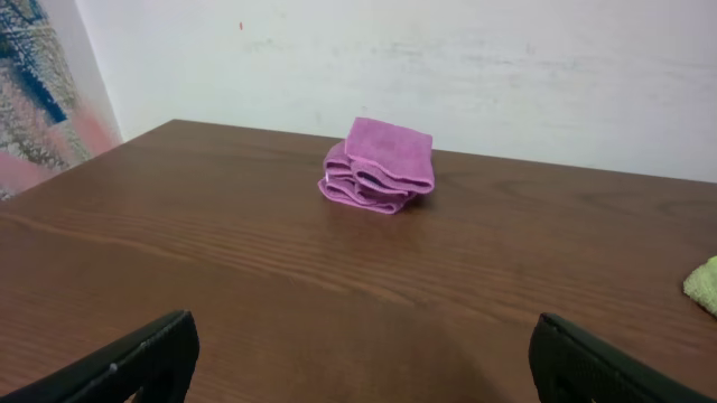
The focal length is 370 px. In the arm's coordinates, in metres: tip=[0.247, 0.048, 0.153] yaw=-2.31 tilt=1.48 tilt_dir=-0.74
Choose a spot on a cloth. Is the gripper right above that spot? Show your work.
Cloth: pixel (700, 283)
Going straight down, the gripper lands: below the picture
Error right in the picture ≈ 0.316 m
Error up in the picture ≈ 0.180 m
Picture right, in the arm's axes = (cos(yaw), sin(yaw)) = (cos(-2.31), sin(-2.31)) = (-0.674, -0.739)
Picture up, in the arm's axes = (-sin(yaw), cos(yaw)) = (0.739, -0.674)
Move = error right * picture right + error up * picture up = 0.316 * (-0.674, -0.739) + 0.180 * (0.739, -0.674) = (-0.080, -0.355) m
Goal = tip + move = (0.247, 0.048) + (-0.080, -0.355) = (0.167, -0.307) m
Length of the move = sqrt((-0.080)^2 + (-0.355)^2) = 0.364 m
Lined up (within 0.02 m)? 0.364 >= 0.02, so no
